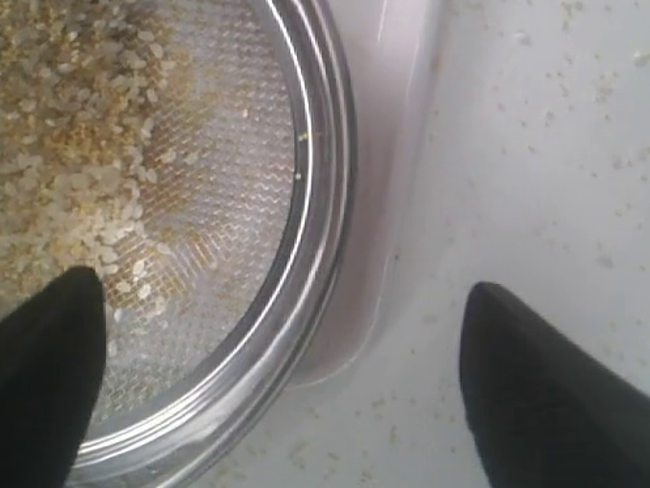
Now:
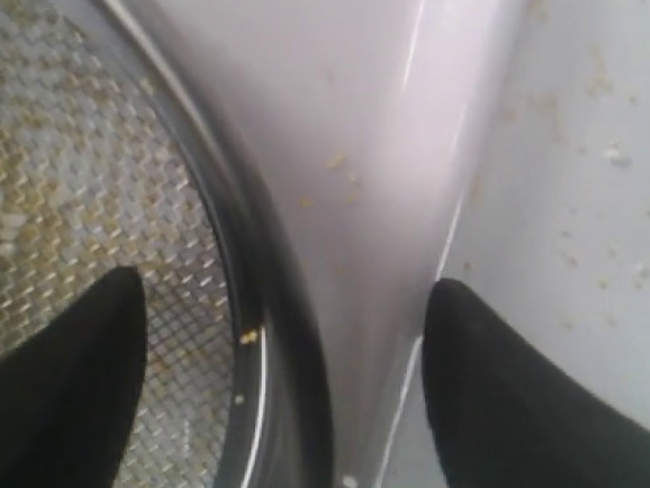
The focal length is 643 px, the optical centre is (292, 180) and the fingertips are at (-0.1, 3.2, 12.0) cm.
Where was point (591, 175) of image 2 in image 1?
[508, 50]
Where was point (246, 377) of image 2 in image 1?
[302, 160]
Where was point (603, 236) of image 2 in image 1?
[520, 90]
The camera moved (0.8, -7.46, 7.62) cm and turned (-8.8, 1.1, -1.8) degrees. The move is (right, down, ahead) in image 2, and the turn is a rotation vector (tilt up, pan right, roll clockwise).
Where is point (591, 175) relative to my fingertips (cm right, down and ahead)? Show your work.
In image 1: (508, 50)
Lens distortion: small
Corrected for the turn = (508, 50) rotated by (8.8, -1.1, 1.8) degrees = (509, -49)
Parallax in y = -49 − 175 = -224 px
Pixels from centre = -49 − 180 = -229 px
Depth = (focal length × move down − pixels from centre × move ahead) ÷ parallax = (643 × (-7.46) − (-229) × 7.62) ÷ (-224) = (-4796.78 − (-1744.98)) ÷ (-224) = -3051.8 ÷ (-224) = 13.6 cm
Right of the camera = (x − centre x) × depth ÷ focal length = (591 − 292) × 13.6 ÷ 643 = 6.3 cm
Down from the camera = (y − centre y) × depth ÷ focal length = (175 − 180) × 13.6 ÷ 643 = -0.1 cm
Offset = (right, down, depth) − fingertips = (6.3, -0.1, 13.6) − (-0.1, 3.2, 12.0) = (6.4, -3.3, 1.6) cm
Between the fingers? no
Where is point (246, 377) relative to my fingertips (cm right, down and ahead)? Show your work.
In image 1: (302, 160)
Lens distortion: small
Corrected for the turn = (302, 160) rotated by (8.8, -1.1, 1.8) degrees = (292, 60)
Parallax in y = 60 − 377 = -317 px
Pixels from centre = 60 − 180 = -120 px
Depth = (focal length × move down − pixels from centre × move ahead) ÷ parallax = (643 × (-7.46) − (-120) × 7.62) ÷ (-317) = (-4796.78 − (-914.4)) ÷ (-317) = -3882.38 ÷ (-317) = 12.2 cm
Right of the camera = (x − centre x) × depth ÷ focal length = (246 − 292) × 12.2 ÷ 643 = -0.9 cm
Down from the camera = (y − centre y) × depth ÷ focal length = (377 − 180) × 12.2 ÷ 643 = 3.7 cm
Offset = (right, down, depth) − fingertips = (-0.9, 3.7, 12.2) − (-0.1, 3.2, 12.0) = (-0.8, 0.5, 0.2) cm
Between the fingers? yes
